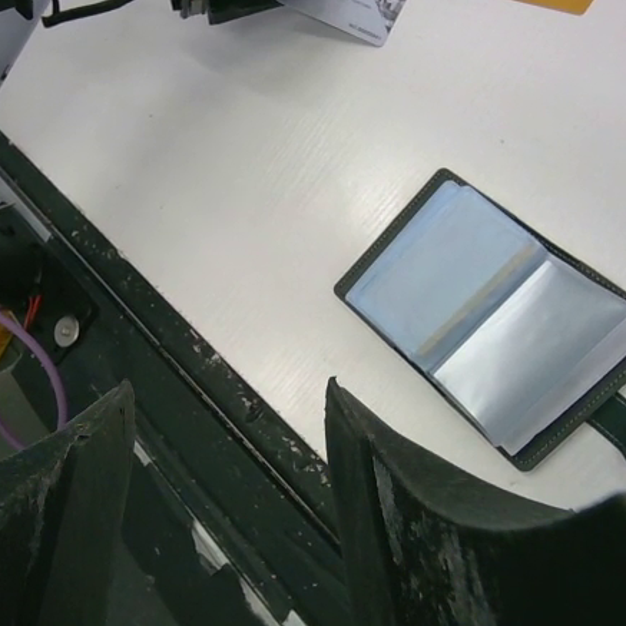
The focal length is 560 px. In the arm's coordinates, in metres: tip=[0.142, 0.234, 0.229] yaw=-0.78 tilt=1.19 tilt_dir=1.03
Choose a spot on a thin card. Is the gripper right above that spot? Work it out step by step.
Thin card: pixel (360, 7)
Going straight down, the gripper lands at: (431, 437)
Gap right in the image: about -0.019 m
Gap up in the image: about 0.308 m
Image right, in the arm's axes = (cos(yaw), sin(yaw)) = (cos(-0.78), sin(-0.78)) = (0.711, -0.703)
Image up, in the arm's axes = (-sin(yaw), cos(yaw)) = (0.703, 0.711)
Move = gap right * image right + gap up * image up = -0.019 * (0.711, -0.703) + 0.308 * (0.703, 0.711) = (0.203, 0.232) m
Goal = tip + move = (0.142, 0.234) + (0.203, 0.232) = (0.345, 0.466) m
Length of the move = sqrt(0.203^2 + 0.232^2) = 0.308 m
Lined up (within 0.02 m)? 0.308 >= 0.02, so no
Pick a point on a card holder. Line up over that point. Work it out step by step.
Card holder: pixel (529, 341)
Going straight down, the gripper lands at: (431, 437)
Gap right in the image: about 0.060 m
Gap up in the image: about 0.048 m
Image right, in the arm's axes = (cos(yaw), sin(yaw)) = (cos(-0.78), sin(-0.78)) = (0.711, -0.703)
Image up, in the arm's axes = (-sin(yaw), cos(yaw)) = (0.703, 0.711)
Move = gap right * image right + gap up * image up = 0.060 * (0.711, -0.703) + 0.048 * (0.703, 0.711) = (0.076, -0.008) m
Goal = tip + move = (0.142, 0.234) + (0.076, -0.008) = (0.218, 0.226) m
Length of the move = sqrt(0.076^2 + (-0.008)^2) = 0.076 m
Already lined up (within 0.02 m)? 0.076 >= 0.02, so no
